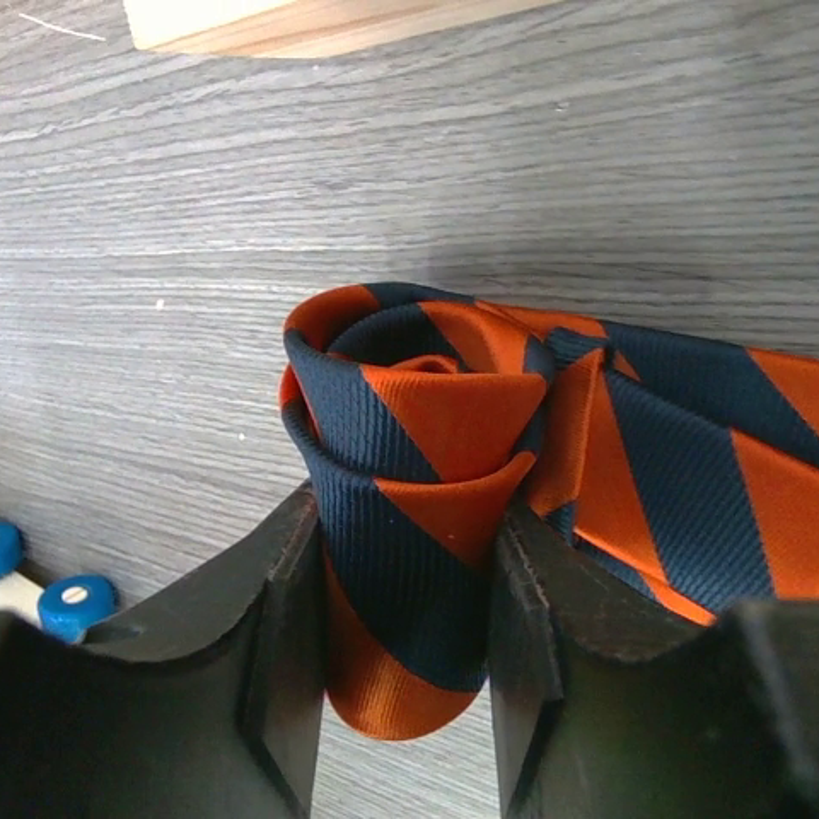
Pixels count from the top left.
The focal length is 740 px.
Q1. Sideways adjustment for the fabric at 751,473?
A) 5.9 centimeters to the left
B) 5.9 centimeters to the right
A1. B

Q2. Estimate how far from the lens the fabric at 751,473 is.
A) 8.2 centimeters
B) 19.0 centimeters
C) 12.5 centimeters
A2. C

